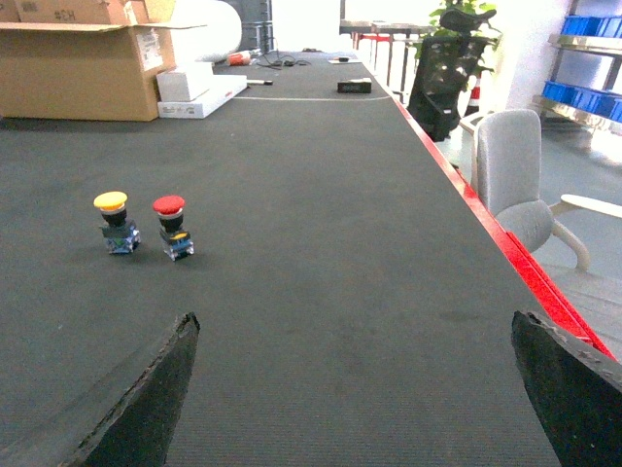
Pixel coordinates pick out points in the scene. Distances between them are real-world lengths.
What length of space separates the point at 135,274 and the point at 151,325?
3.98 inches

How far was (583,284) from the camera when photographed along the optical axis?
1.071m

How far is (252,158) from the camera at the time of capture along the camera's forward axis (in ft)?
2.871

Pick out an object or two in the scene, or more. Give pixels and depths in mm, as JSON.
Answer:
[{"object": "grey chair", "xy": [515, 179], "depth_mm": 1030}]

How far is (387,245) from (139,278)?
1.077ft

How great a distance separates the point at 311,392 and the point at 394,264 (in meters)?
0.228

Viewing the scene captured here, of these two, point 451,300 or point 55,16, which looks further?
point 55,16

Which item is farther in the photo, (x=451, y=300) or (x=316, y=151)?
(x=316, y=151)

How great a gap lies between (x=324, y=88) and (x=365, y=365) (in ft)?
4.905

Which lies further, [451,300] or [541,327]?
[451,300]

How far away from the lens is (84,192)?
706 millimetres

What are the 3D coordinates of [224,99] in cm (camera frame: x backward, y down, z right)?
(-133.1, -48.7, -32.1)

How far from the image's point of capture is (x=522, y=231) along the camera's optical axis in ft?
3.457

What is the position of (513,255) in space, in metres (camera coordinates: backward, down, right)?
(-0.543, 0.018, 0.273)

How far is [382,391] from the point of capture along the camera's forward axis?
1.114 feet

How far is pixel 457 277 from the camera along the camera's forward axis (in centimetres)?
48.9

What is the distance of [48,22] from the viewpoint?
3.391 feet

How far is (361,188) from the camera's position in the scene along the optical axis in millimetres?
742
